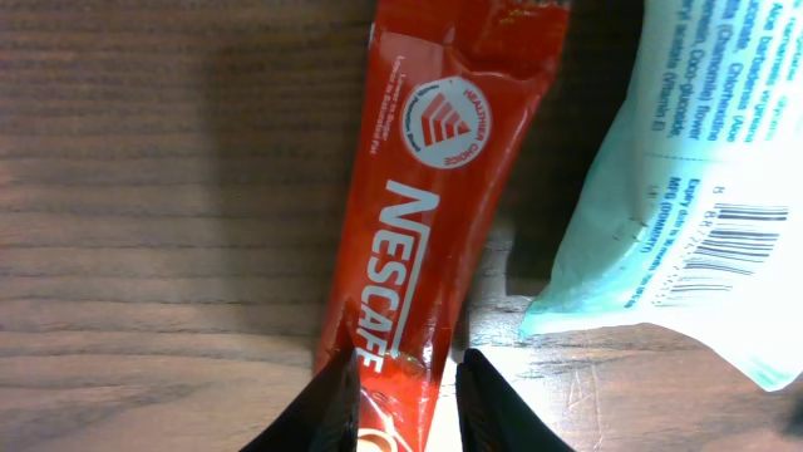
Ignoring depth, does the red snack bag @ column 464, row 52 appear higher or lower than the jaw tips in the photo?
The red snack bag @ column 464, row 52 is higher in the photo.
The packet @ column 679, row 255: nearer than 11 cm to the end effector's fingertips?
Yes
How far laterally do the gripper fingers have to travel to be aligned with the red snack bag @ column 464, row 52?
The left-right offset of the red snack bag @ column 464, row 52 with respect to the end effector is 1.1 cm to the right.
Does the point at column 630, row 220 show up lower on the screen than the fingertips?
No.
